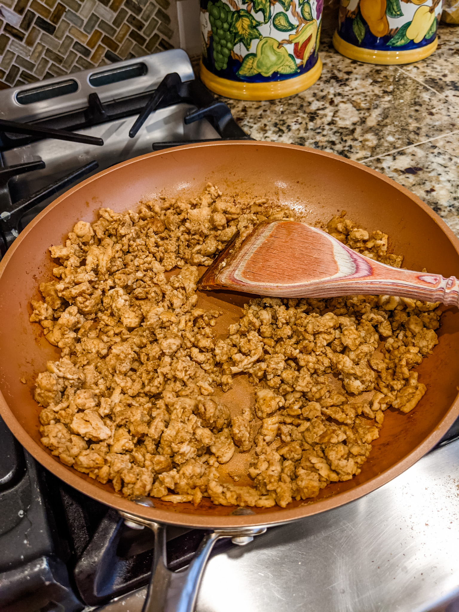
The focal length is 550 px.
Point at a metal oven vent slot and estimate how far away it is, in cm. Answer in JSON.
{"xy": [46, 92], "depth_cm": 70.5}
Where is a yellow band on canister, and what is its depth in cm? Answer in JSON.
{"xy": [260, 87], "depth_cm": 75.2}
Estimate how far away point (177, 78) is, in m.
0.71
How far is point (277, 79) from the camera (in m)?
0.75
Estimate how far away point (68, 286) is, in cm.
56.8
